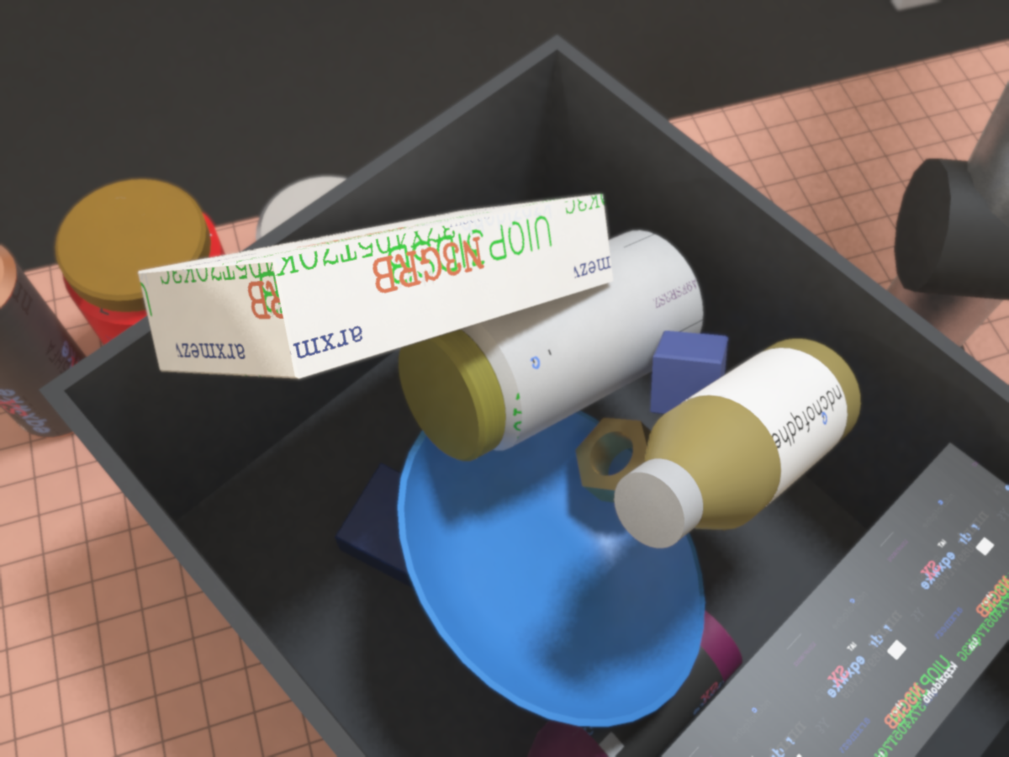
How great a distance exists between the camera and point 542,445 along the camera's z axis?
0.514 metres

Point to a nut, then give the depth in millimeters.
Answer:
[606, 450], 508 millimeters

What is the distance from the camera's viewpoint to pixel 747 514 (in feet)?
1.214

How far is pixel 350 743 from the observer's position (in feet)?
1.115

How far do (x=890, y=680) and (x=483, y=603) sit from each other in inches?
7.14

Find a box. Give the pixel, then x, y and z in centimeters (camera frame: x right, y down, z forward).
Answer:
[371,288], at (-4.7, -3.2, 33.9)

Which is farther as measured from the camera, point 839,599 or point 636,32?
point 636,32

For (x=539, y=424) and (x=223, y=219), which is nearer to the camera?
(x=539, y=424)

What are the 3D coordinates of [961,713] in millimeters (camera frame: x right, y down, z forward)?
(241, 177, 512)

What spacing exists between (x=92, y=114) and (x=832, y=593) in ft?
4.729

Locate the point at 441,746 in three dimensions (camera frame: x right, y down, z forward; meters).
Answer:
(-0.032, 0.188, 0.497)

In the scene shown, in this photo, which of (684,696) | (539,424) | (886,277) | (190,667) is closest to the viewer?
(539,424)

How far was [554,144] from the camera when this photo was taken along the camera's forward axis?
55.1 cm

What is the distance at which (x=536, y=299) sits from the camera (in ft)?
1.328

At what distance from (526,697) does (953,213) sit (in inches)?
11.33

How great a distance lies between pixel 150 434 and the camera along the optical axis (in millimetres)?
467

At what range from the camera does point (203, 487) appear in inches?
21.39

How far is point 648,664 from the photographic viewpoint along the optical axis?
0.466m

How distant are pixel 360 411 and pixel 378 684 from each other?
0.159m
